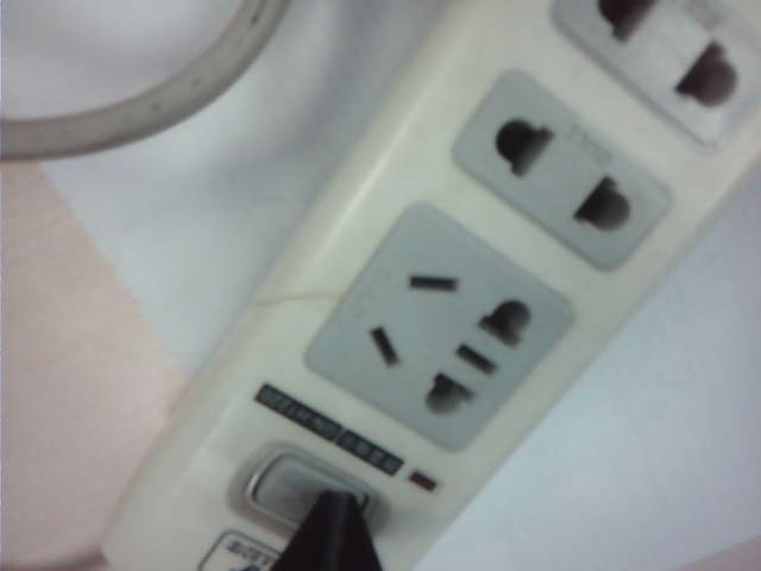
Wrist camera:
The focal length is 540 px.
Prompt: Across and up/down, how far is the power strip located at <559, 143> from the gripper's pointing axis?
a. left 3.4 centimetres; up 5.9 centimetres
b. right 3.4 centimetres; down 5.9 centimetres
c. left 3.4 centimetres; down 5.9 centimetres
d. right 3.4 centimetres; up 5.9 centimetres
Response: d

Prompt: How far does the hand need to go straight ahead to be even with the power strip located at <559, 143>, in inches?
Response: 0.7 inches

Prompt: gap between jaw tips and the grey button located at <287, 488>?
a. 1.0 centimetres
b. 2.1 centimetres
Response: a

